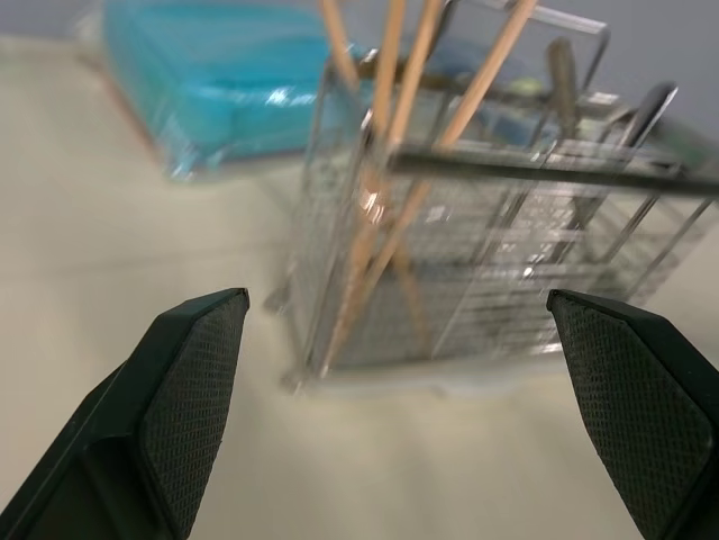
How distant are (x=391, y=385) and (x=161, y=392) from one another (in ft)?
0.643

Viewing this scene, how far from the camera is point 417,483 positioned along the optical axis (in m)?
0.205

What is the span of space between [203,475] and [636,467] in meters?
0.071

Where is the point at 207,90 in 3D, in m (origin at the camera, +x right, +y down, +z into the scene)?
(-0.113, -0.134, 0.325)

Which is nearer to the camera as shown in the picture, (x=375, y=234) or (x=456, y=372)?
(x=375, y=234)

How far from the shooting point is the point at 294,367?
9.32 inches

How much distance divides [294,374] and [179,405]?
0.172 metres

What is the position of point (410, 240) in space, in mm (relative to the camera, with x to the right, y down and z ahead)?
(22, -14, 193)

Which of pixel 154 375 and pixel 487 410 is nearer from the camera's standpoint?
pixel 154 375

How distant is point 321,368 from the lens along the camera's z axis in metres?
0.228

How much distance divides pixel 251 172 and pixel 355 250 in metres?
0.225

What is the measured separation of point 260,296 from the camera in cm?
26.8

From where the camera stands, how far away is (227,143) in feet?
1.131

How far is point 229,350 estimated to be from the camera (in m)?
0.089

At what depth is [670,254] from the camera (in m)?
0.233

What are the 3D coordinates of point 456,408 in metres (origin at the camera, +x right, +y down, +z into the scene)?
(0.053, 0.075, 0.243)

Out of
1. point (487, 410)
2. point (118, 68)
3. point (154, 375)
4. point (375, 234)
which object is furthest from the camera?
point (118, 68)

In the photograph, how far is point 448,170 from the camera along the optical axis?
142mm

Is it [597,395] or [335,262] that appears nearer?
[597,395]

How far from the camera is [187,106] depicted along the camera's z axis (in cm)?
32.1

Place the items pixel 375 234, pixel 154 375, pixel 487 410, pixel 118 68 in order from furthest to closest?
pixel 118 68 → pixel 487 410 → pixel 375 234 → pixel 154 375

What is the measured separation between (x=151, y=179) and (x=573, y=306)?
33.3 centimetres

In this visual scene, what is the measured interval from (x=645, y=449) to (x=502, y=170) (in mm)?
102
